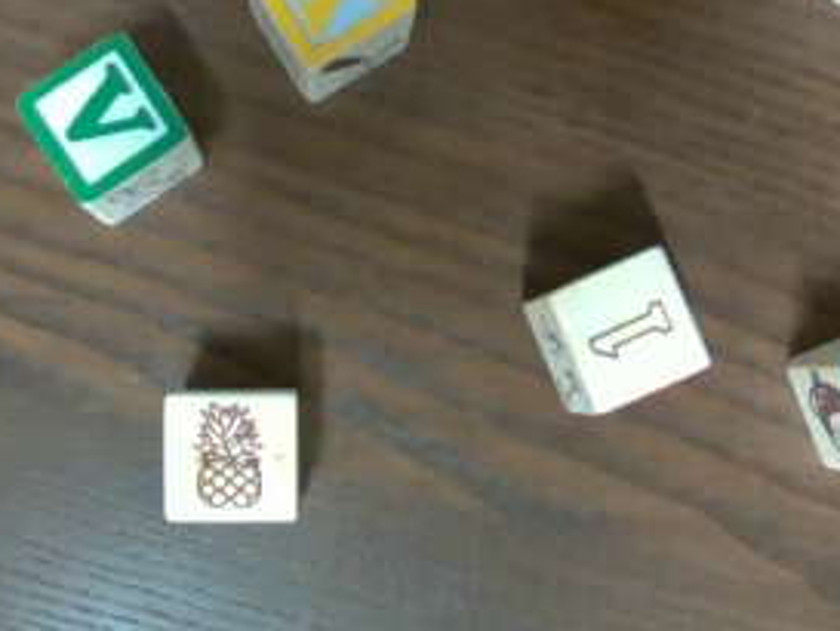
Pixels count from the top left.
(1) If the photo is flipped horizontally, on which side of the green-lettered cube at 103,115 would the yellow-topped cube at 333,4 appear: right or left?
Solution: Left
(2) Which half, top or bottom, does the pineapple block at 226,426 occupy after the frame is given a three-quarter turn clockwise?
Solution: Bottom
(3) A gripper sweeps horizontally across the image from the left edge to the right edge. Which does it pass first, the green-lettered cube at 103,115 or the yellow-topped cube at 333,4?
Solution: The green-lettered cube
